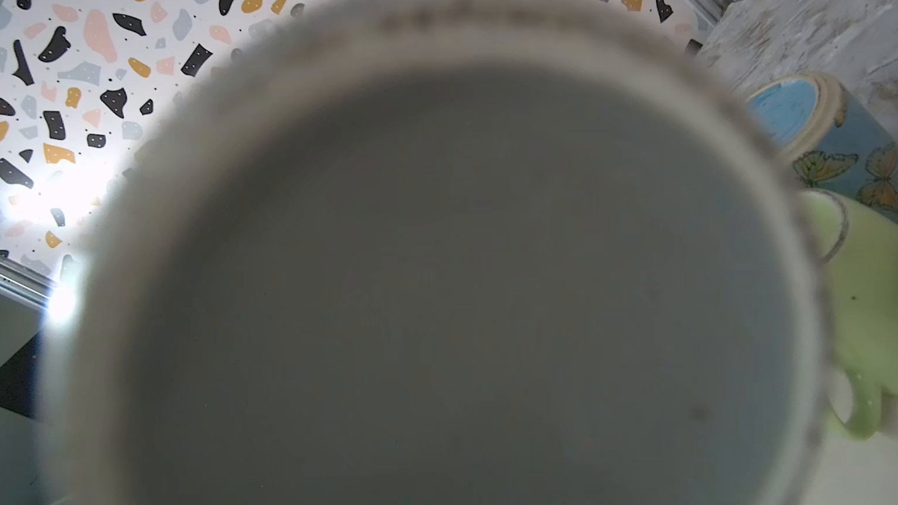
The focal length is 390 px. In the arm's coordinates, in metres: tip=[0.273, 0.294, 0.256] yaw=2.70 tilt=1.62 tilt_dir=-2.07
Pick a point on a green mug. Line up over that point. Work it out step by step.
Green mug: at (884, 320)
Where the gripper would land: below the image
Offset right in the image ≈ 0.087 m
Offset up in the image ≈ 0.093 m
Image right, in the arm's axes = (cos(yaw), sin(yaw)) = (cos(2.70), sin(2.70)) = (-0.904, 0.427)
Image up, in the arm's axes = (-sin(yaw), cos(yaw)) = (-0.427, -0.904)
Move = offset right × image right + offset up × image up = 0.087 × (-0.904, 0.427) + 0.093 × (-0.427, -0.904) = (-0.118, -0.047) m
Target = tip + move = (0.273, 0.294) + (-0.118, -0.047) = (0.155, 0.247) m
Length of the move = √((-0.118)² + (-0.047)²) = 0.127 m
Lined up before moving (within 0.02 m)? 0.127 ≥ 0.02, so no
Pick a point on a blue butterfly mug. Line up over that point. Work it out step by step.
Blue butterfly mug: at (847, 150)
Where the gripper would land: below the image
Offset right in the image ≈ 0.146 m
Offset up in the image ≈ 0.161 m
Image right, in the arm's axes = (cos(yaw), sin(yaw)) = (cos(2.70), sin(2.70)) = (-0.904, 0.427)
Image up, in the arm's axes = (-sin(yaw), cos(yaw)) = (-0.427, -0.904)
Move = offset right × image right + offset up × image up = 0.146 × (-0.904, 0.427) + 0.161 × (-0.427, -0.904) = (-0.201, -0.083) m
Target = tip + move = (0.273, 0.294) + (-0.201, -0.083) = (0.072, 0.211) m
Length of the move = √((-0.201)² + (-0.083)²) = 0.217 m
Lined up before moving (within 0.02 m)? 0.217 ≥ 0.02, so no
